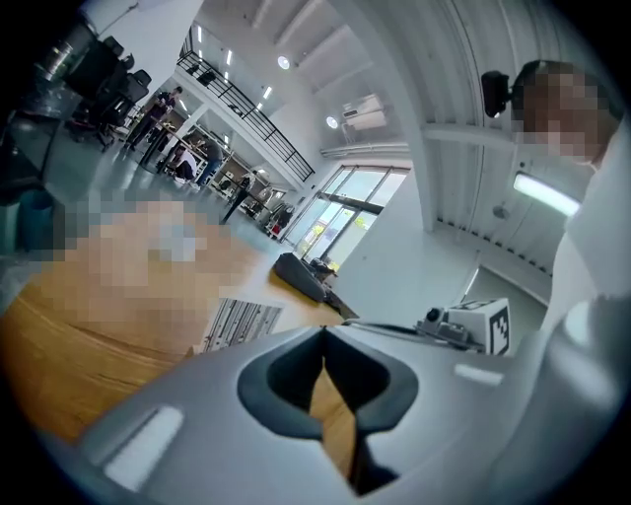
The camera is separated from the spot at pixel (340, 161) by 5.179 meters.
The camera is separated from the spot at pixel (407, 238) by 2.701 meters.
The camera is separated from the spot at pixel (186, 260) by 0.306 meters.
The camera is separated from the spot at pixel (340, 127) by 4.343 meters.
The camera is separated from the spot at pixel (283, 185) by 5.791 meters.
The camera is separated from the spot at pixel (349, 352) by 0.077 meters.
